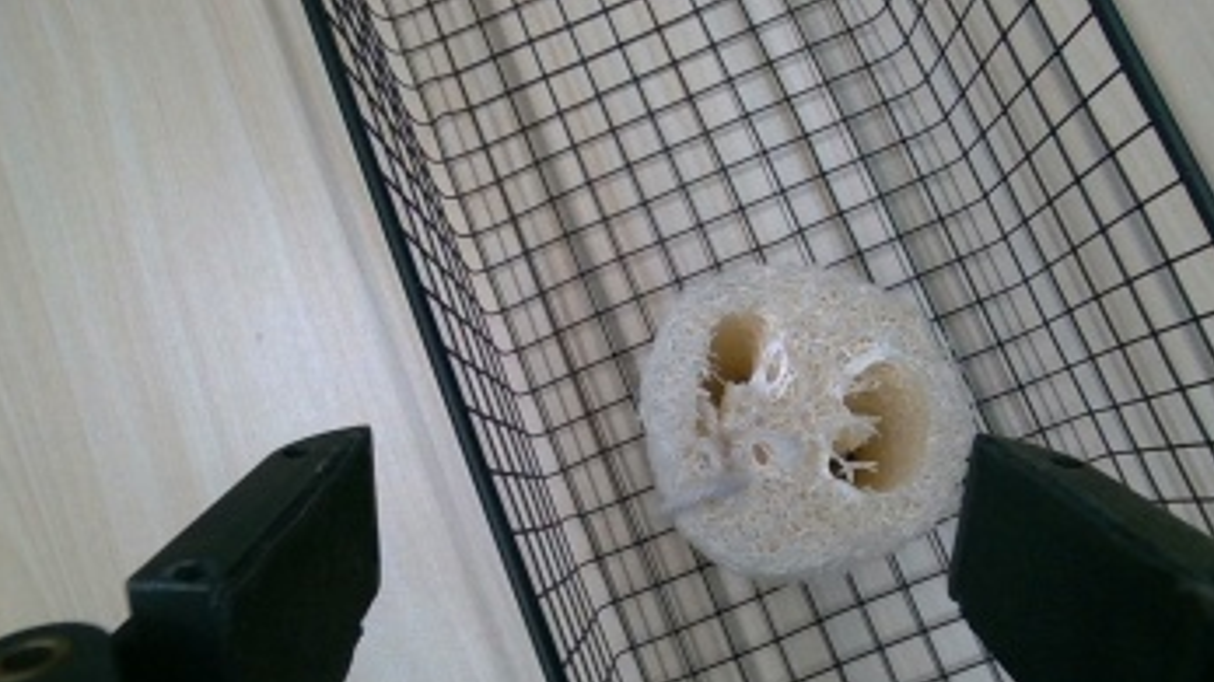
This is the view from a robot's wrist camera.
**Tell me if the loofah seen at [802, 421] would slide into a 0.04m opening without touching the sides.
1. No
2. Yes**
1

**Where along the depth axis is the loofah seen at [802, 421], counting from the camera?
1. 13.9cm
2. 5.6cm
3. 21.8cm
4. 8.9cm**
1

